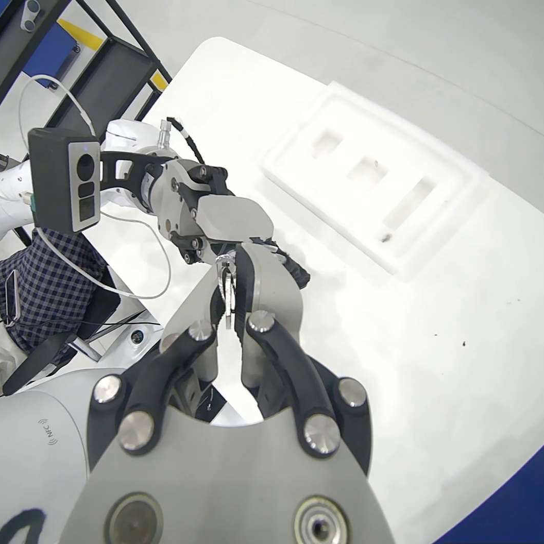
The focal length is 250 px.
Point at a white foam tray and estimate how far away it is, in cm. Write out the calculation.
Location: (391, 187)
Edge pixels: (333, 228), (413, 125)
Size in the image = sqrt((413 - 333)^2 + (228 - 125)^2) = 130 px
Real size ≈ 21.5 cm
Depth = focal length * real size / size in the image = 250 * 21.5 / 130 = 41.3 cm
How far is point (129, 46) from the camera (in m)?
0.954
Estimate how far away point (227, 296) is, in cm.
11.1
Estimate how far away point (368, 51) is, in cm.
107.0
